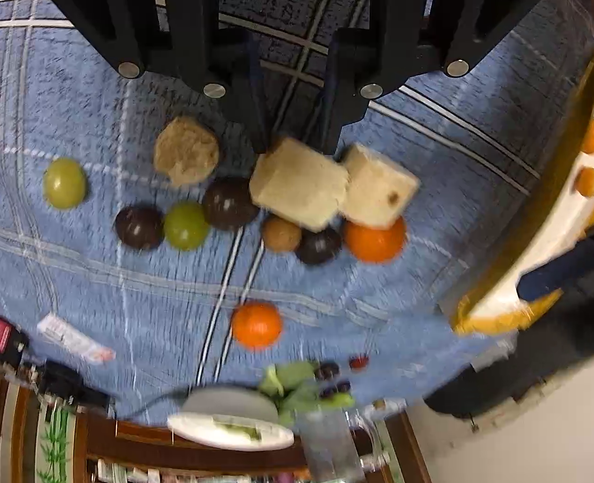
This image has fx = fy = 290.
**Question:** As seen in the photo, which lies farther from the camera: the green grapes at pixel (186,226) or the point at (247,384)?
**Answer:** The point at (247,384), by depth.

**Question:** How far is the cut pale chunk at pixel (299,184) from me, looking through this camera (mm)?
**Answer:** About 111mm from the camera.

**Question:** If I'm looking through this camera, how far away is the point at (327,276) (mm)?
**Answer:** Maybe 194mm.

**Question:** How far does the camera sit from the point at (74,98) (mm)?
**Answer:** 89mm.

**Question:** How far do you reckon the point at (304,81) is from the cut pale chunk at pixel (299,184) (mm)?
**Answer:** Best guess: 47mm.

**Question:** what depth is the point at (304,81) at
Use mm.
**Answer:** I'd say 110mm.

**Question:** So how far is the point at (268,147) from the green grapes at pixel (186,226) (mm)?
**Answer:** That's roughly 55mm.

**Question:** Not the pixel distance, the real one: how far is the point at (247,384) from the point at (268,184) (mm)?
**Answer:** Roughly 271mm in a straight line.

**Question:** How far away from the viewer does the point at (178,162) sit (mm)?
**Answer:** Estimated at 110mm.

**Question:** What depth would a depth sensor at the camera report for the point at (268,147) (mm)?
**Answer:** About 109mm from the camera.

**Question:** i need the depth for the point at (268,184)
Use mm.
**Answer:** About 109mm.

